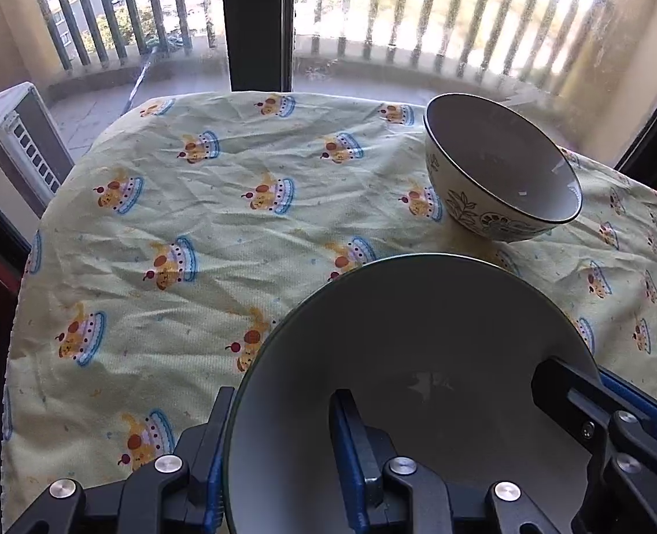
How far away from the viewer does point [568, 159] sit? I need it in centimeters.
Its depth is about 35.0 cm.
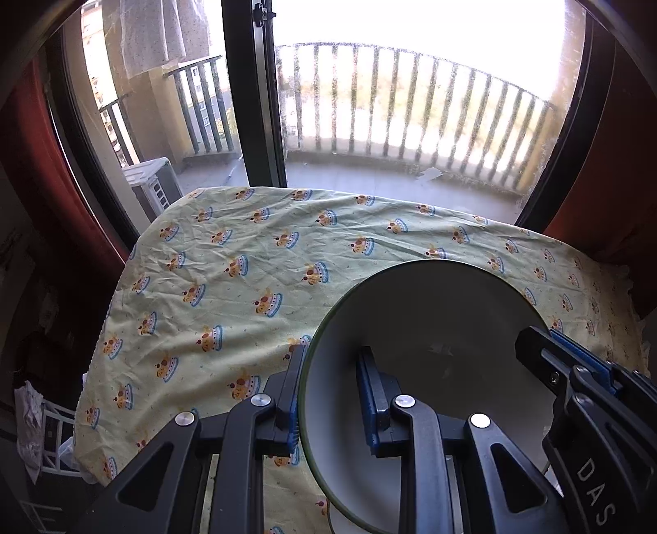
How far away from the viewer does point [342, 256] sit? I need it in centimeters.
Its depth is about 36.4 cm.
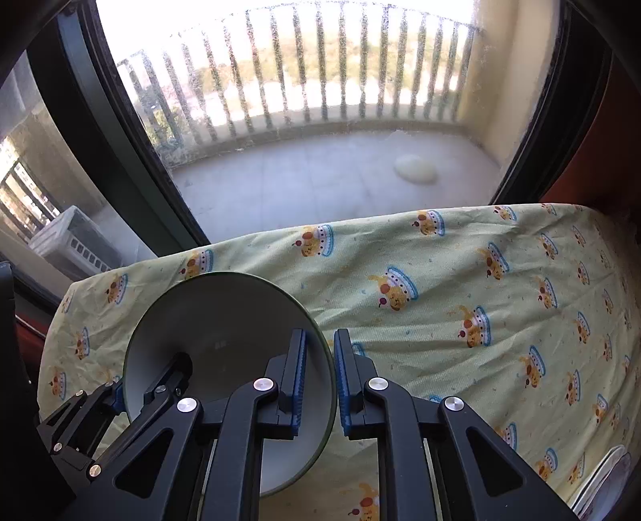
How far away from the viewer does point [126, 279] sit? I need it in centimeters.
Its depth is about 21.7 cm.
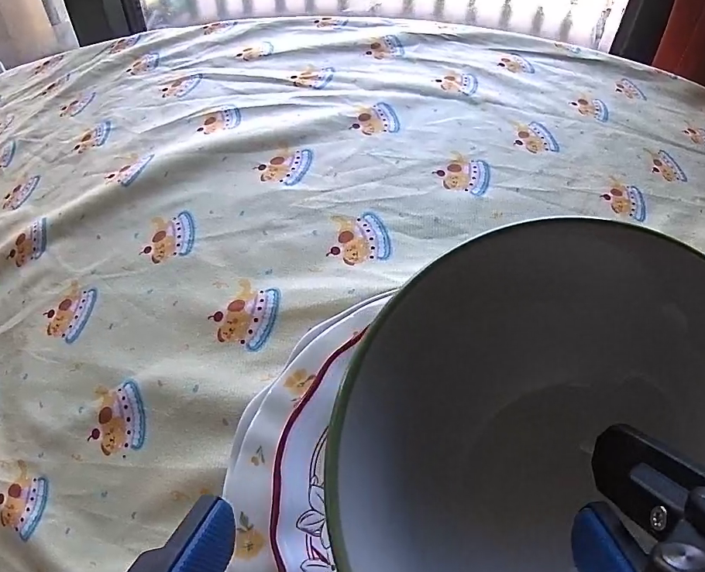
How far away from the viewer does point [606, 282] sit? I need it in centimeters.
Its depth is about 11.1 cm.
